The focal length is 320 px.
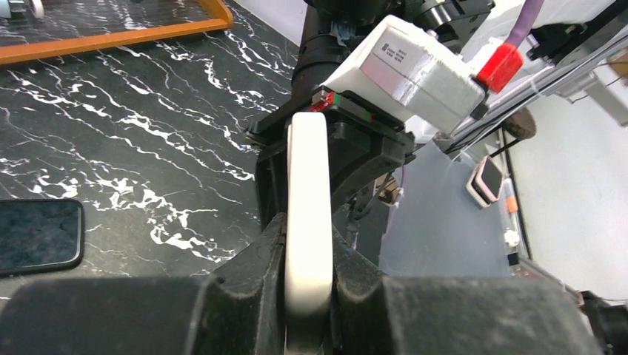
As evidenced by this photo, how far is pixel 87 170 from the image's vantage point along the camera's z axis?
0.382 metres

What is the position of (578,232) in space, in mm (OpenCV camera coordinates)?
(1844, 356, 2159)

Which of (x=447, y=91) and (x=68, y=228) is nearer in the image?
(x=447, y=91)

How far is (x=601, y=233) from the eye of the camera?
2.046m

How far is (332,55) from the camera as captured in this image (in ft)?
0.714

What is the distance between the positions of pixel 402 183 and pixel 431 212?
0.311 ft

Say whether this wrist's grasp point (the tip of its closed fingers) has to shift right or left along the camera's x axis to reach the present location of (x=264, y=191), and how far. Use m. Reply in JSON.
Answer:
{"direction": "left", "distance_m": 0.031}

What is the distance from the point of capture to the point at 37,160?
1.183 feet

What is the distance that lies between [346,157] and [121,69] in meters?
0.437

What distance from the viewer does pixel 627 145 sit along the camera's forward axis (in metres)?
2.145

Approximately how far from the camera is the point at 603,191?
2136 millimetres

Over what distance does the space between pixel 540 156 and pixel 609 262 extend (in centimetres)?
97.6

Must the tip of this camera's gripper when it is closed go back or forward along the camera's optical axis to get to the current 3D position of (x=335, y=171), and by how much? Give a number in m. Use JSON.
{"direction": "forward", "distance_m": 0.049}

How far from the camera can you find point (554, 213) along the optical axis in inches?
92.15

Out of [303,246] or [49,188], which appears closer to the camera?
[303,246]

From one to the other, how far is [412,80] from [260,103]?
1.574 feet

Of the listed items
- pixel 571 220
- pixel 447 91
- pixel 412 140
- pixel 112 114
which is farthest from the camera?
pixel 571 220

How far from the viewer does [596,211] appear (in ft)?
6.964

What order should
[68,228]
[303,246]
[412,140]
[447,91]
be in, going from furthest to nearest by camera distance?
[68,228] → [412,140] → [447,91] → [303,246]

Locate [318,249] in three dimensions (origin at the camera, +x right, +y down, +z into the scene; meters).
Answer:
(0.003, 0.018, 0.084)

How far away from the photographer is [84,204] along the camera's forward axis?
1.198ft

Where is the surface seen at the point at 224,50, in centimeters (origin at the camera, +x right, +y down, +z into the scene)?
(-15.7, -24.5, 60.1)

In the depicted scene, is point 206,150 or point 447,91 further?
point 206,150

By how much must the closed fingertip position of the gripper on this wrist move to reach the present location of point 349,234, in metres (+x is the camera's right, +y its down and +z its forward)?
(0.072, 0.075, 0.400)

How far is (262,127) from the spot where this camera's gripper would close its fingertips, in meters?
0.101

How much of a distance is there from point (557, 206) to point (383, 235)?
244.7cm

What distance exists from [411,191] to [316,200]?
2.114 feet
